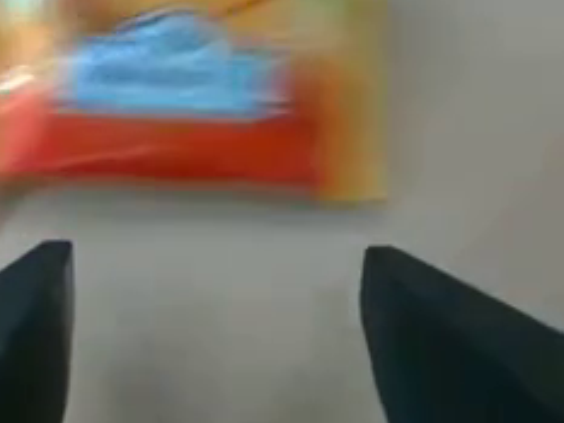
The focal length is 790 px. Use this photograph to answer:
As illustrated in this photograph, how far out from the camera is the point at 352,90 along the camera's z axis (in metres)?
0.136

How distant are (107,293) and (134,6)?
4.8 centimetres

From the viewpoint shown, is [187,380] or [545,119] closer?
[187,380]

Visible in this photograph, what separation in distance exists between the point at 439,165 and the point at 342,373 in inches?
1.54

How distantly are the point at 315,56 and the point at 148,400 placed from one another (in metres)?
0.062

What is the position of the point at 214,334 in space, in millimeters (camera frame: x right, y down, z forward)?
(-11, 19, 126)

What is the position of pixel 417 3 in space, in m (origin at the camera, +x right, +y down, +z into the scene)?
(0.024, -0.038, 0.146)

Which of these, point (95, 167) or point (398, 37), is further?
point (398, 37)

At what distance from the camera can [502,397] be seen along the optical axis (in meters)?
0.078

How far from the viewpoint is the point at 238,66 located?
0.130 m

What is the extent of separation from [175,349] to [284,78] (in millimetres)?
48

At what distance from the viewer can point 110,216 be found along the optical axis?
4.98 inches

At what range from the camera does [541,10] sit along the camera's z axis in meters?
0.150

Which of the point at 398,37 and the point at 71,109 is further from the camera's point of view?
the point at 398,37

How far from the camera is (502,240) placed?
139mm

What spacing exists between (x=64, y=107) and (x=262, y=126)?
0.032 m

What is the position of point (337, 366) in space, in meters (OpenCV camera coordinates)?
(0.008, 0.024, 0.129)

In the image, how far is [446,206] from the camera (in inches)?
5.44

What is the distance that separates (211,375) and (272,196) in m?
0.031

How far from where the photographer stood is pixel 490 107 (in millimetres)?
144

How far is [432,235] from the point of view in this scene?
0.448ft
